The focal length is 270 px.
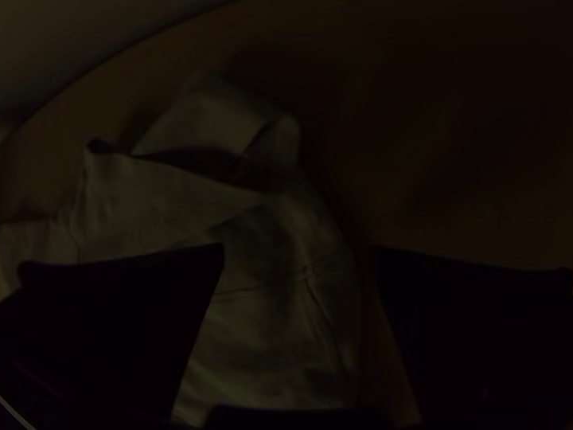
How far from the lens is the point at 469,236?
0.378ft

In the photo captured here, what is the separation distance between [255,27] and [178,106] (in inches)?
2.66

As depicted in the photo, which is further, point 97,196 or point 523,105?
point 97,196

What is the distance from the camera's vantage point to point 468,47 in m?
0.102

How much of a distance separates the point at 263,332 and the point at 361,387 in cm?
6.9

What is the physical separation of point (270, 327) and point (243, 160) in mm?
87

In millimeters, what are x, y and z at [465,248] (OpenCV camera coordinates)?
(89, 20, 116)

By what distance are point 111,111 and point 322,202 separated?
6.51 inches

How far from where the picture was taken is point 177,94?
0.478 ft

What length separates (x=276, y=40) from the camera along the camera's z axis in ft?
0.420

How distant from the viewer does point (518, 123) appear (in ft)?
0.330

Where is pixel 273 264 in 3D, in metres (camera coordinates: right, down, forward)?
(-0.007, 0.025, 0.137)

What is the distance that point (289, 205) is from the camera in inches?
5.13

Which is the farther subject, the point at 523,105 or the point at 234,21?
the point at 234,21

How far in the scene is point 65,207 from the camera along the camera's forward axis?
0.176 metres

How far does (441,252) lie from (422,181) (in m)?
0.037

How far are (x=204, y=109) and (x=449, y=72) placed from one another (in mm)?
123

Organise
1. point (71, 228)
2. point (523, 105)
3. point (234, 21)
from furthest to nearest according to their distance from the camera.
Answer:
1. point (71, 228)
2. point (234, 21)
3. point (523, 105)

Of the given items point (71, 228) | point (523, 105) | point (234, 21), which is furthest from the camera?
point (71, 228)

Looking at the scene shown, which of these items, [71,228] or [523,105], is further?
[71,228]

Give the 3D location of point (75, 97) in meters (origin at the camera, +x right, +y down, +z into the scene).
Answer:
(-0.193, -0.097, 0.174)

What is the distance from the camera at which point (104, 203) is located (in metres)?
0.149

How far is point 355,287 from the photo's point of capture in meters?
0.129
